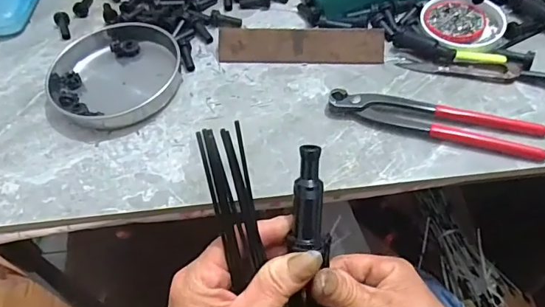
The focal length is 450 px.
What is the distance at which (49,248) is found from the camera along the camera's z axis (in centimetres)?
124.0

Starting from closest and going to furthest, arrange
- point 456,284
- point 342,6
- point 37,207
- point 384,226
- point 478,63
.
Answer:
1. point 37,207
2. point 478,63
3. point 342,6
4. point 456,284
5. point 384,226

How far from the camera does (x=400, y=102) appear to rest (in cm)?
44.0

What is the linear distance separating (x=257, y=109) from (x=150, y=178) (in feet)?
0.414

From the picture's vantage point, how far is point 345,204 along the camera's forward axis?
45.13 inches

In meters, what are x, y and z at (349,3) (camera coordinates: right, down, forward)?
(0.092, -0.179, 0.533)

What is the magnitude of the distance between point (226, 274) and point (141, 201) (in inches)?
6.74

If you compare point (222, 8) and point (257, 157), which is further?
point (222, 8)

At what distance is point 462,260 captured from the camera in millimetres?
1095

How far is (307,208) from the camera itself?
0.278m

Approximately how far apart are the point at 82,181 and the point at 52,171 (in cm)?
3.7

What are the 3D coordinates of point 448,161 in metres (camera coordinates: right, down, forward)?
(0.160, 0.008, 0.411)

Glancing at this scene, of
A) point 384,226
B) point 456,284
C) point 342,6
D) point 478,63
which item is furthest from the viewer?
point 384,226

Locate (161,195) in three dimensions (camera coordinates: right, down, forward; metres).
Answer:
(-0.100, 0.038, 0.417)

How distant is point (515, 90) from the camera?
1.481ft

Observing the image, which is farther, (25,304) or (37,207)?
(25,304)

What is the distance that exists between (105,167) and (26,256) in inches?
10.46

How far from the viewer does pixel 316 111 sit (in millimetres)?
458

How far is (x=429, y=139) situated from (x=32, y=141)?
39.9 cm

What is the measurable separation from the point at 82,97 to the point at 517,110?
461 mm

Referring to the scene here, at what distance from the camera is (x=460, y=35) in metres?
0.493

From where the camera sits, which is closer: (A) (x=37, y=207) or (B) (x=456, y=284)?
(A) (x=37, y=207)

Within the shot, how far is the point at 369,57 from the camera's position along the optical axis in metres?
0.482
